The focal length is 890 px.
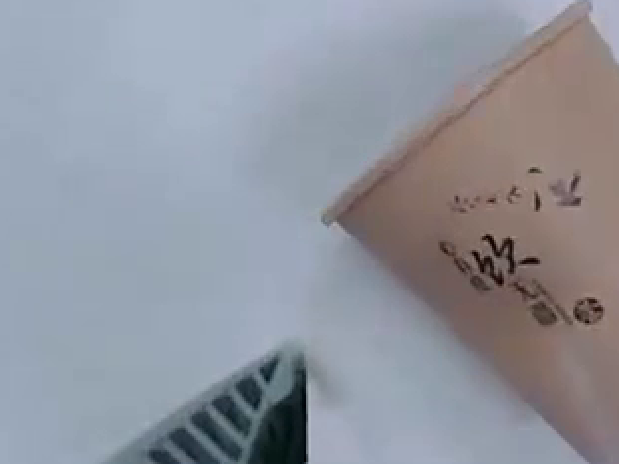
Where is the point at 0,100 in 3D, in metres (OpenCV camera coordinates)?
(-0.102, -0.044, 0.304)

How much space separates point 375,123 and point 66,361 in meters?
0.135

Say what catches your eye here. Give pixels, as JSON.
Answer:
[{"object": "single paper cup", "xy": [548, 270]}]

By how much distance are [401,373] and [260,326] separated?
0.046 metres

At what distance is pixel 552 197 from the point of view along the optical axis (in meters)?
0.168

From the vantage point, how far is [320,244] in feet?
0.863

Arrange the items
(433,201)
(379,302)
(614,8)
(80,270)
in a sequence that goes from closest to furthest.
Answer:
1. (433,201)
2. (614,8)
3. (379,302)
4. (80,270)

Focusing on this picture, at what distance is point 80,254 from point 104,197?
22 mm

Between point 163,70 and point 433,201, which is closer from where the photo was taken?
point 433,201

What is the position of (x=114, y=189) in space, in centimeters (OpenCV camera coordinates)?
(-6.2, -1.4, 29.1)

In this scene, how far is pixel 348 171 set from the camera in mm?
257

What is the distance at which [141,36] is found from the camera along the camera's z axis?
27.9 cm

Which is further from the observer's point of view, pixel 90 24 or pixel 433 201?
pixel 90 24

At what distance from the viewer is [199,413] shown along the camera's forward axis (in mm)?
112

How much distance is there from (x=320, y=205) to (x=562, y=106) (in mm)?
105

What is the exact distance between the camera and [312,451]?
0.273 m

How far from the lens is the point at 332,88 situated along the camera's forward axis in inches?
10.07

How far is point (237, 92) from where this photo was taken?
0.268m
